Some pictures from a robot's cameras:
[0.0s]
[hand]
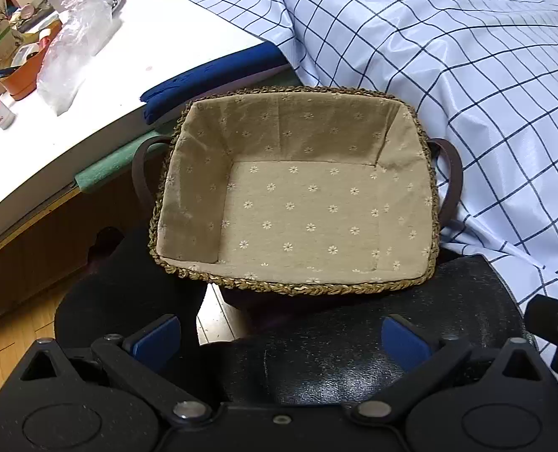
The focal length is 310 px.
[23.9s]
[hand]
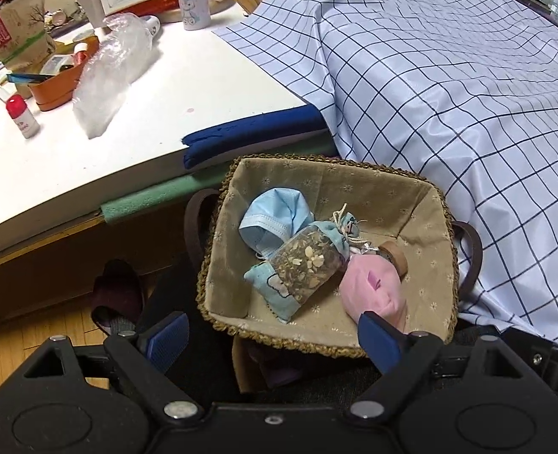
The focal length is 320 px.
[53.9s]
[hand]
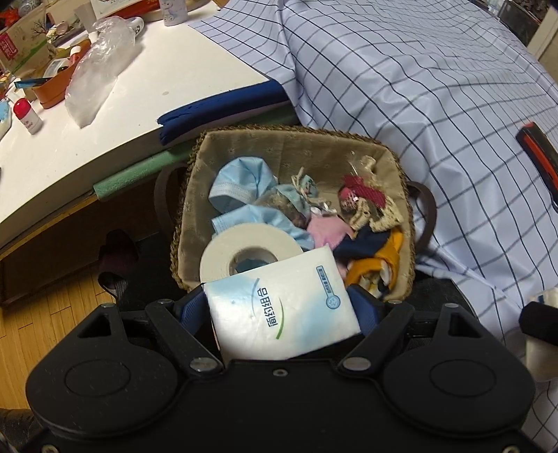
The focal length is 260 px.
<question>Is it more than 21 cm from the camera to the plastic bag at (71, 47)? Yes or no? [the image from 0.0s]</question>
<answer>yes</answer>
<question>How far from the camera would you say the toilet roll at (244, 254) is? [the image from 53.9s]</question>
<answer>Looks like 22.6 cm.</answer>
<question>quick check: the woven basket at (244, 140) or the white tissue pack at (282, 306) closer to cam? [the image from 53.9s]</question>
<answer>The white tissue pack is nearer the lens.</answer>
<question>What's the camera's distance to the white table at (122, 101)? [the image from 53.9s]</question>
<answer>It's roughly 33.4 cm from the lens.</answer>
